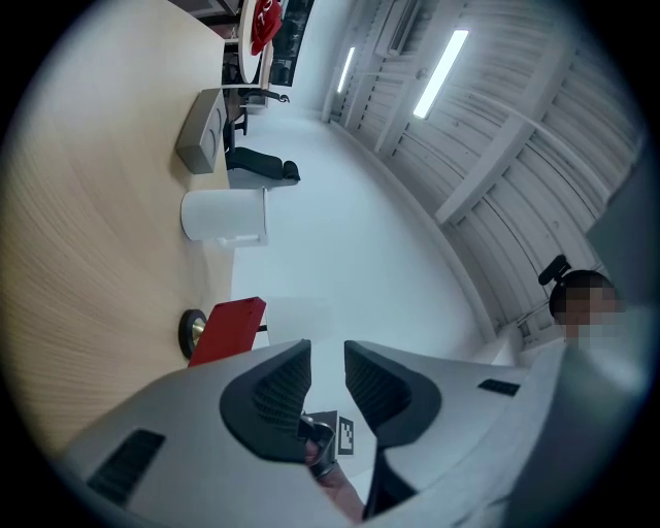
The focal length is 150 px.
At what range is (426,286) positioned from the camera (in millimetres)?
1199

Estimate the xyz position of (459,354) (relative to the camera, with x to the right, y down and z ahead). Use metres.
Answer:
(1.041, 0.733, 0.904)

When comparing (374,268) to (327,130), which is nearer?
(374,268)

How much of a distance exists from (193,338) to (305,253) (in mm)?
848

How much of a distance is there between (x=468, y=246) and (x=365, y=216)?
4.544 feet

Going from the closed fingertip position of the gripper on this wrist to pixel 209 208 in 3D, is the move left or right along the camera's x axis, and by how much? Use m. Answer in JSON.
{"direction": "left", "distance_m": 0.324}

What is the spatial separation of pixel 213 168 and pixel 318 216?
1.002m

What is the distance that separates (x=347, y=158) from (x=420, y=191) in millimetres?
1294

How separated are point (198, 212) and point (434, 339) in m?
1.452

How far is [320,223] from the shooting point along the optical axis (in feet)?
4.237

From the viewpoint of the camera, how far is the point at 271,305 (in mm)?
376

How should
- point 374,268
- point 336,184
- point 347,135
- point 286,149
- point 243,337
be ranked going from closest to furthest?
1. point 243,337
2. point 374,268
3. point 336,184
4. point 286,149
5. point 347,135

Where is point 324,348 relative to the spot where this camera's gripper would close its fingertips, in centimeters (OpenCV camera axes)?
(-2.2, 40.5, 65.3)

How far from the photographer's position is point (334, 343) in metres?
0.789

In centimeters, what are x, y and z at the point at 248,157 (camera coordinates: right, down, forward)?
(-77.7, -102.8, 128.4)

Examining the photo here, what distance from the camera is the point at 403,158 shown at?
2.323 m

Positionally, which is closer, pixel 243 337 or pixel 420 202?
pixel 243 337

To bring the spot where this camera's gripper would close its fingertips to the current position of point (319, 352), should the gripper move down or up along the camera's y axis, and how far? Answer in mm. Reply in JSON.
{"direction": "down", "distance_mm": 419}

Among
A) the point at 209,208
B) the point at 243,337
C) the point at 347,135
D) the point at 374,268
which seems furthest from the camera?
the point at 347,135

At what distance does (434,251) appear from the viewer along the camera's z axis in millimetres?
1511

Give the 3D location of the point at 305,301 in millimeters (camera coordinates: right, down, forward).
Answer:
(-58, 112, 423)

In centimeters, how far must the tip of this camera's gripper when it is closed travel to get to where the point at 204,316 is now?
46.9

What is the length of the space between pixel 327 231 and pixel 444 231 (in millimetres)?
1415

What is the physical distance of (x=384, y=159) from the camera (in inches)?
96.50

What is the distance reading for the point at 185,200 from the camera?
33.0cm

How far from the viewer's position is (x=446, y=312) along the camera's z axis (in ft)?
3.583
